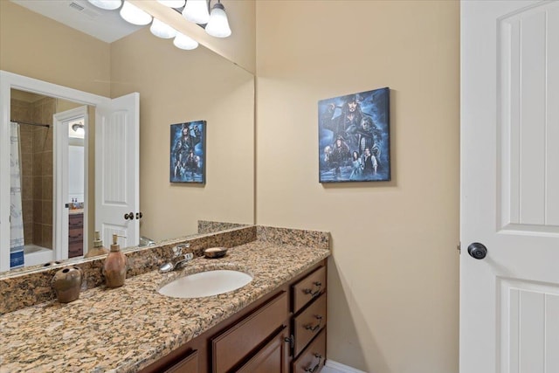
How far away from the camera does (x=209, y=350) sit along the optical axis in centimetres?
82

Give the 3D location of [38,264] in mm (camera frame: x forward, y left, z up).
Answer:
(953, 840, -271)

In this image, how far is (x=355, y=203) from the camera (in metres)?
1.57

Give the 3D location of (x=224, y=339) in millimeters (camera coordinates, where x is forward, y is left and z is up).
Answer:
(862, 175, -483)

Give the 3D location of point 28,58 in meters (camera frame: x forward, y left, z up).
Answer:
(0.93, 0.86, 0.44)

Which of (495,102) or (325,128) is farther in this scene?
(325,128)

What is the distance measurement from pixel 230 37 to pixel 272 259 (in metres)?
1.42

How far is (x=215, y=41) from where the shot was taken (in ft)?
5.51

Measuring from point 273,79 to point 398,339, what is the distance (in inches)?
68.6

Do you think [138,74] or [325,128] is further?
[325,128]

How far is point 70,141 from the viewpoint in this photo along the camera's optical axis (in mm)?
1031

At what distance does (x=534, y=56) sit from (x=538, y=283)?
0.88m

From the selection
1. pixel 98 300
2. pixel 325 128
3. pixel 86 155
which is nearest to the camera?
pixel 98 300

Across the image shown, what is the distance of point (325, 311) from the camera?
1656 mm

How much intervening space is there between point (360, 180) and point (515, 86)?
29.7 inches

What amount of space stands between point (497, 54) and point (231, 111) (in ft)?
4.66

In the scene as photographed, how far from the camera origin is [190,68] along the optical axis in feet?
5.16

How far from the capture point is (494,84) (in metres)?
1.12

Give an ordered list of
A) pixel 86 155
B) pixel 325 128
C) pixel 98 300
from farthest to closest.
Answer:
1. pixel 325 128
2. pixel 86 155
3. pixel 98 300

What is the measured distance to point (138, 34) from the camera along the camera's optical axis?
1.28m

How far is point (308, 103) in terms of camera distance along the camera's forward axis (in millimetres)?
1715

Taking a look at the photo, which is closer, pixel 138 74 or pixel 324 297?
pixel 138 74

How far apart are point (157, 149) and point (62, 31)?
0.58 m
